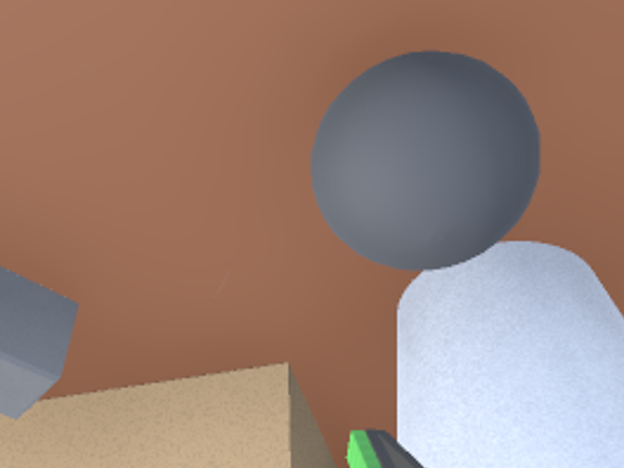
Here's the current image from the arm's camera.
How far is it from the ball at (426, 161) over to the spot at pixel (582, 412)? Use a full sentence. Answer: The estimated distance from the spot at pixel (582, 412) to the ball at (426, 161) is 2.3 inches.
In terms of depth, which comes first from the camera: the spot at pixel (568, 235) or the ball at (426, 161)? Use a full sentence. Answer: Weighing the spot at pixel (568, 235) against the ball at (426, 161) for camera distance, the nearer is the ball at (426, 161).
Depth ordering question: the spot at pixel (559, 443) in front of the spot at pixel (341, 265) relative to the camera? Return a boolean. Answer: True
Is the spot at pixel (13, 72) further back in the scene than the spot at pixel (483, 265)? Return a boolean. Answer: False
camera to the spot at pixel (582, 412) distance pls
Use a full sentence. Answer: Looking through the camera, the spot at pixel (582, 412) is about 5.4 inches away.
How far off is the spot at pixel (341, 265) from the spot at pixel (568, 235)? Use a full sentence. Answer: The Euclidean distance from the spot at pixel (568, 235) to the spot at pixel (341, 265) measures 2.1 inches.
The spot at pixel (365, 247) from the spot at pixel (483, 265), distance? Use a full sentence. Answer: A string stretched from the spot at pixel (365, 247) to the spot at pixel (483, 265) would measure 2.2 inches.
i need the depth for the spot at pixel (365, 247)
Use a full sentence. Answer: From the lens, the spot at pixel (365, 247) is about 5.0 inches away.
